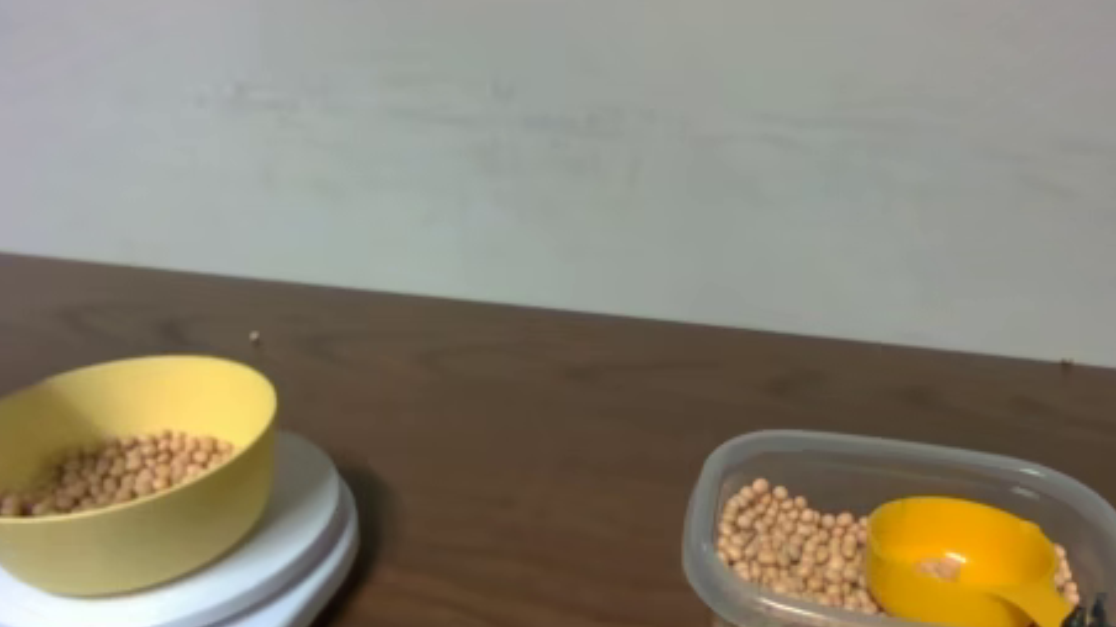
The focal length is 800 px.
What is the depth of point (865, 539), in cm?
29.7
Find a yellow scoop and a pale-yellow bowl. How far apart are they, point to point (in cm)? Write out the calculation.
Yellow scoop: at (959, 568), depth ≈ 29.5 cm
Pale-yellow bowl: at (109, 549), depth ≈ 27.0 cm
Difference in the image plane ≈ 29.8 cm
Depth difference = 29.5 - 27.0 = 2.5 cm
Total distance = √(difference in the image plane² + depth difference²) = √(29.8² + 2.5²) = 29.9 cm
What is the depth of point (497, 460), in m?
0.45
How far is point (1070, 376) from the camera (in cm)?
56.7
